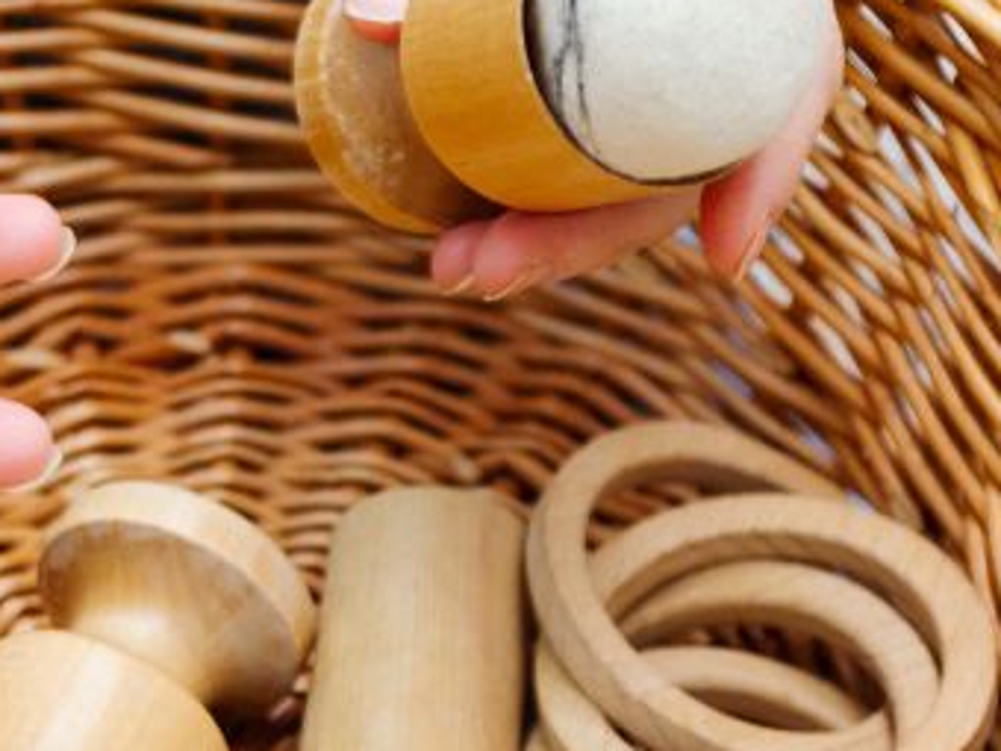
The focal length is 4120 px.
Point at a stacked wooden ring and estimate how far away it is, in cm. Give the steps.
Position in the image: (734, 696)
Edges: (540, 714), (975, 590)
Size in the image = √((975 − 540)² + (714 − 590)²) = 452 px
Physical size ≈ 7.8 cm
Distance from the camera = focal length × physical size / size in the image = 4120 × 7.8 / 452 = 71.1 cm
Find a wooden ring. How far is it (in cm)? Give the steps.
Position in the image: (796, 543)
Edges: (537, 602), (990, 655)
Size in the image = √((990 − 537)² + (655 − 602)²) = 456 px
Physical size ≈ 7.8 cm
Distance from the camera = focal length × physical size / size in the image = 4120 × 7.8 / 456 = 70.5 cm
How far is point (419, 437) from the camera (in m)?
0.786
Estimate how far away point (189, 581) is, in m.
0.705
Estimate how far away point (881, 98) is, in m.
0.737
